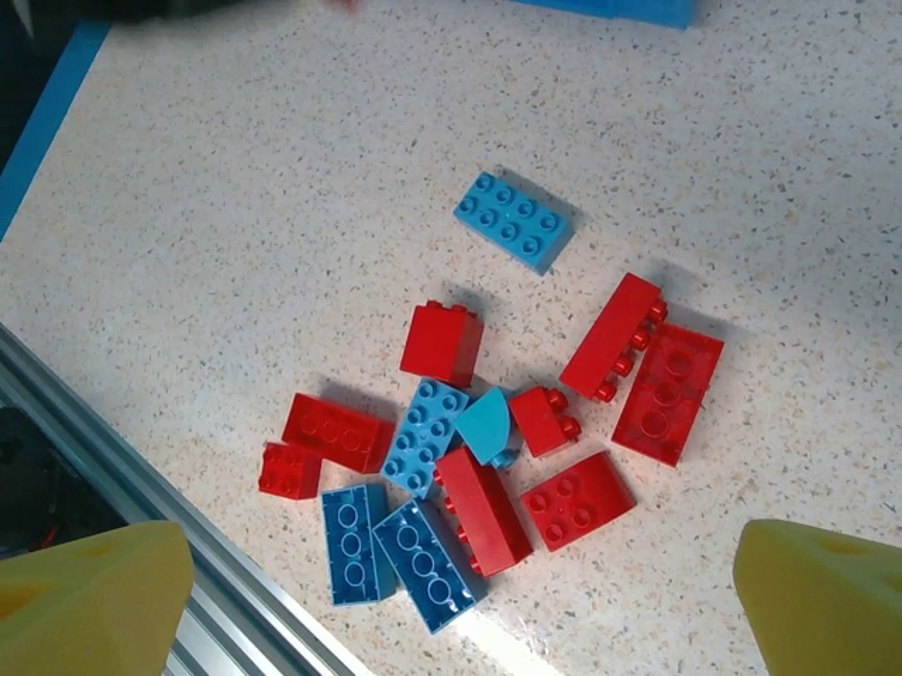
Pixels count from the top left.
Question: Plotting raw top-origin pixel (x, y) centers on a standard y-up chart, which point sits nearer the chart's top, the lt-blue brick at [427, 556] or the light blue brick at [486, 430]?
Answer: The lt-blue brick.

Question: If fog creeps into the image from the bottom edge, which of the lt-blue brick at [427, 556] or the light blue brick at [486, 430] is swallowed first?
Answer: The lt-blue brick.

